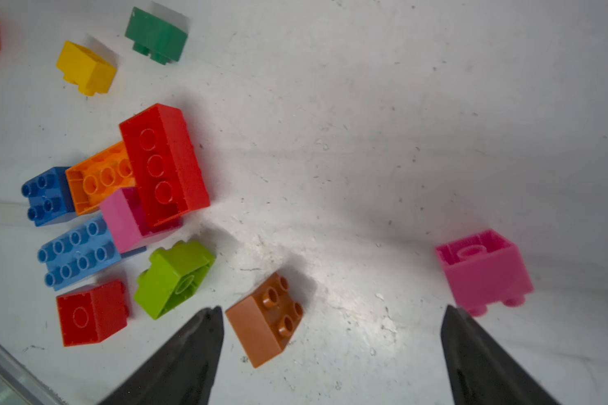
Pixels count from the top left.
Input: After rotating the frame by 180°, which direction from the orange lego brick @ (264,317), left or right, would you look to find the pink brick @ (483,264)?
Output: Left
Input: To correct an aim that landed on the orange lego brick @ (264,317) when the pink brick @ (483,264) was the target, which way in the image should it move, right or left?
Output: Right
